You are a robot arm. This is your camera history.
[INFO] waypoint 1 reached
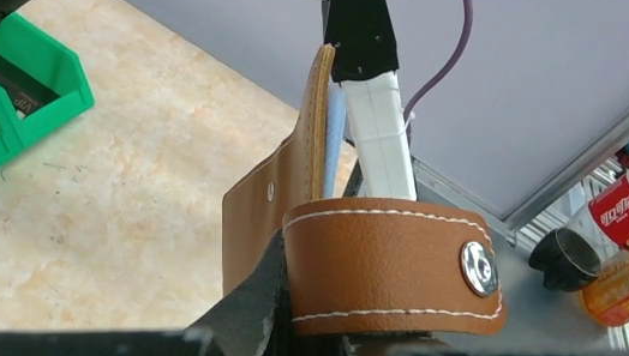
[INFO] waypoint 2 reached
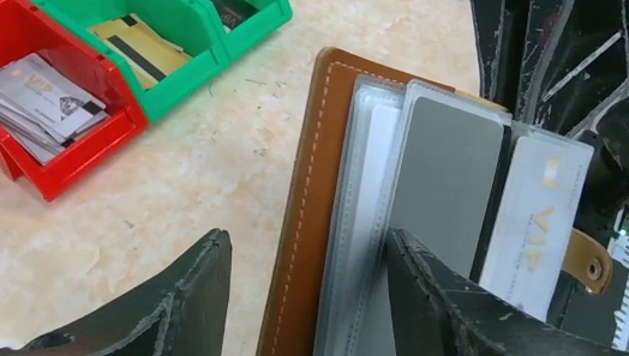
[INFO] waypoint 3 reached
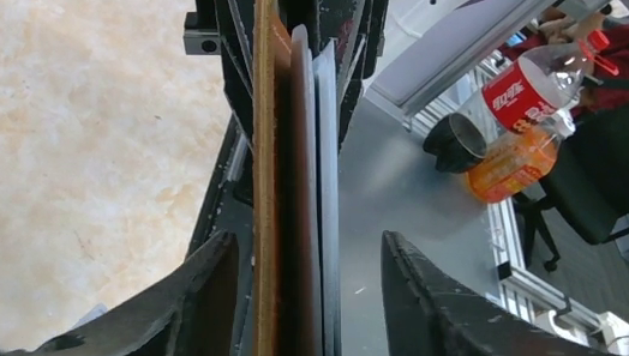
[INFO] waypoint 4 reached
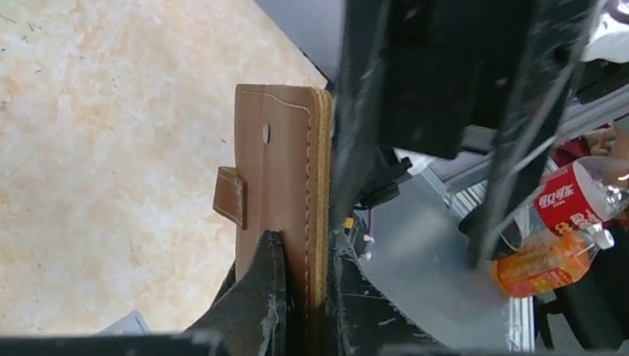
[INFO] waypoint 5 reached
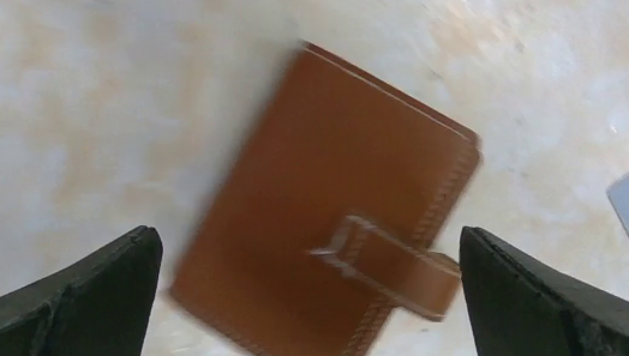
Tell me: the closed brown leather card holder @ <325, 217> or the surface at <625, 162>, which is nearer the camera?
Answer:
closed brown leather card holder @ <325, 217>
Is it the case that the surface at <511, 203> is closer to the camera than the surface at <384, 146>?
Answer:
No.
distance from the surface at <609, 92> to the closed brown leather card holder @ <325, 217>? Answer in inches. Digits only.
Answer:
5.1
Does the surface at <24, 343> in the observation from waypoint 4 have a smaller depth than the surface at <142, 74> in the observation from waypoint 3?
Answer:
Yes.
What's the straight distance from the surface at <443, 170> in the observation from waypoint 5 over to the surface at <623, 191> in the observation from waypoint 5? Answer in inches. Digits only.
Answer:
4.0
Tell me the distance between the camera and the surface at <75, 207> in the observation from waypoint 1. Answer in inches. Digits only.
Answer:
22.5
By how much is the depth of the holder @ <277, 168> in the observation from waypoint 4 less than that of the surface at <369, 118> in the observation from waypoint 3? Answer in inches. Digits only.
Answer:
30.2
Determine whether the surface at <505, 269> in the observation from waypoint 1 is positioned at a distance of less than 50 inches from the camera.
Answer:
Yes.
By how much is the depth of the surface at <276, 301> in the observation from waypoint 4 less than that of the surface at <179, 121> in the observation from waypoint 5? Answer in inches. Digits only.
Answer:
3.3
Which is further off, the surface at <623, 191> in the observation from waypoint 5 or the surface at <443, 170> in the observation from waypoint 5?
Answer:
surface at <623, 191> in the observation from waypoint 5
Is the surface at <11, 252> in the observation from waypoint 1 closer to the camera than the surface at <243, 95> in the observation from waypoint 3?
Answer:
No.
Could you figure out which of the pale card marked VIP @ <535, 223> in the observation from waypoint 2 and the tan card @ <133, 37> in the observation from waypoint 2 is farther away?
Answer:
tan card
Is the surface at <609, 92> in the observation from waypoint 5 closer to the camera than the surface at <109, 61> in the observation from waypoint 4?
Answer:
Yes.
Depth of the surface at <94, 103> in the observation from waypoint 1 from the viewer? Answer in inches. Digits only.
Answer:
25.4
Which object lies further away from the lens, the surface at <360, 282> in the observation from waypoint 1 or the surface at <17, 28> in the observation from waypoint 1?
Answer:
surface at <17, 28> in the observation from waypoint 1
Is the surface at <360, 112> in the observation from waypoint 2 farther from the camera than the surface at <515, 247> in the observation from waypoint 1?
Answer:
No.
